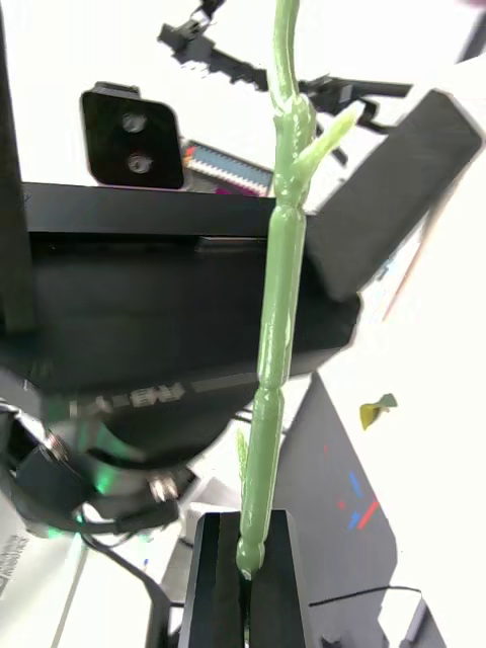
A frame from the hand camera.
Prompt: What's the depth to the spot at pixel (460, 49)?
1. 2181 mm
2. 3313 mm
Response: 1

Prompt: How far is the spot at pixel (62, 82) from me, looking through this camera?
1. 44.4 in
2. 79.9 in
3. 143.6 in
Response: 2

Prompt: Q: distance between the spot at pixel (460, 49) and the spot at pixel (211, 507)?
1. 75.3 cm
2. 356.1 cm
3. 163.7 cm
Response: 2

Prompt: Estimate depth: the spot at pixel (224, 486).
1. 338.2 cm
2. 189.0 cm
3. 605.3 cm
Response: 1

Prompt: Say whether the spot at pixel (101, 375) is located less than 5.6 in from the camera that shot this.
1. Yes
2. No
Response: 1

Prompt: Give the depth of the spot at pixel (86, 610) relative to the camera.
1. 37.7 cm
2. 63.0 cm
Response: 1

